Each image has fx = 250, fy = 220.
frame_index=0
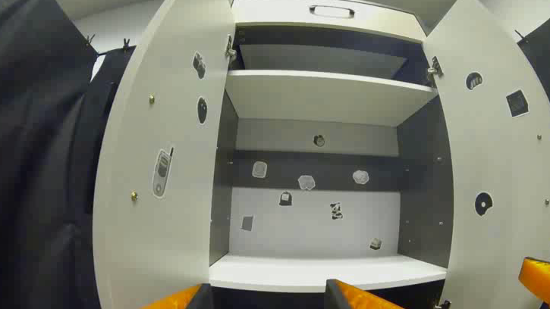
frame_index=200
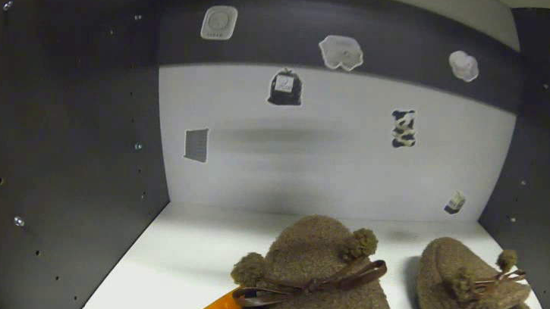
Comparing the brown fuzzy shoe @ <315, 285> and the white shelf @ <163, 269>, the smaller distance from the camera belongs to the brown fuzzy shoe.
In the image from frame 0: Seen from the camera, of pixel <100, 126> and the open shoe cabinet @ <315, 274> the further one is pixel <100, 126>.
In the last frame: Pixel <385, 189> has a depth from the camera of 0.303 m.
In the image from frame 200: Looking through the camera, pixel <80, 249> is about 0.140 m away.
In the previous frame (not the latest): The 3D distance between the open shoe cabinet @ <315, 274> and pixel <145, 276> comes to 0.362 m.
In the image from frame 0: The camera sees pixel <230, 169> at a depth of 0.653 m.
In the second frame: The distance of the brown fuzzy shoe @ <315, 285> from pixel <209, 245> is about 0.191 m.
